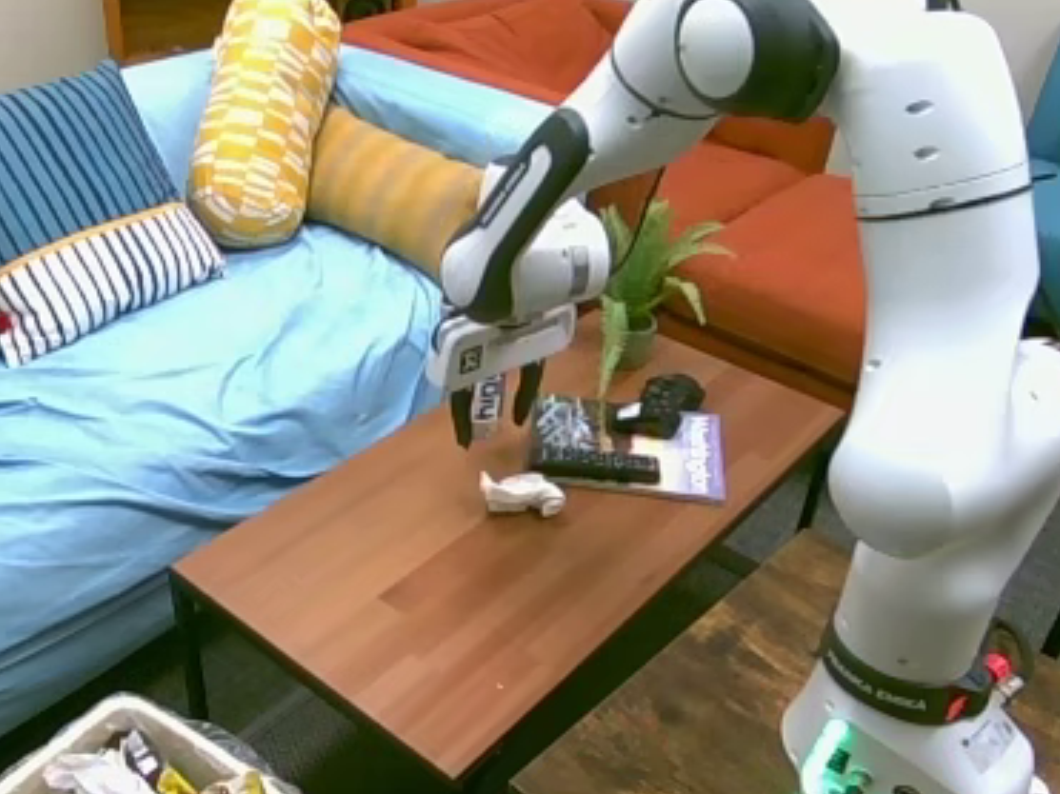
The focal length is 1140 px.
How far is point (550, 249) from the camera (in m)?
1.113
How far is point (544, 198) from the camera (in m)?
0.998
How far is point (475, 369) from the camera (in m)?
1.282
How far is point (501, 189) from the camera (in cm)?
104.0
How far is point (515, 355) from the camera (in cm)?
131.3
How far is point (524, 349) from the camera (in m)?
1.317
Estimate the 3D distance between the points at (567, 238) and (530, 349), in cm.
22.2
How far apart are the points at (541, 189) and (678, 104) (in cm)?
13.9
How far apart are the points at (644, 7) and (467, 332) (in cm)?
43.3
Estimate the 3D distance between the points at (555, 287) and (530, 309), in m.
0.033
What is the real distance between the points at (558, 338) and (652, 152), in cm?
40.7
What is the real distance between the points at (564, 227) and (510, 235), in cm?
11.2
